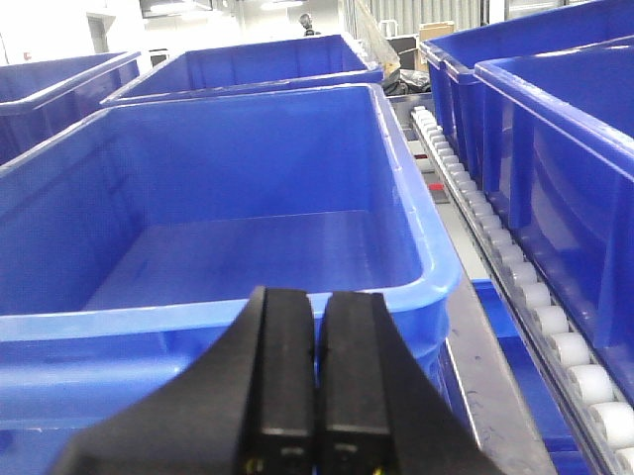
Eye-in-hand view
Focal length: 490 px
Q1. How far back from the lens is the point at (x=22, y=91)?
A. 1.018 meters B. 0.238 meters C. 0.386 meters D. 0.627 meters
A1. A

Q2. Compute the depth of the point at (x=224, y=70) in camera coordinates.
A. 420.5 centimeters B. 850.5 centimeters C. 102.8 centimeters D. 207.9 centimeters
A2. C

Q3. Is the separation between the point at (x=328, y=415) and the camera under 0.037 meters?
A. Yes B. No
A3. B

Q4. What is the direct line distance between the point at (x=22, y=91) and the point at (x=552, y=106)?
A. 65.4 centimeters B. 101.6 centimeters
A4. B

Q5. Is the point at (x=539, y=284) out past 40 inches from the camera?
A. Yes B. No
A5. B

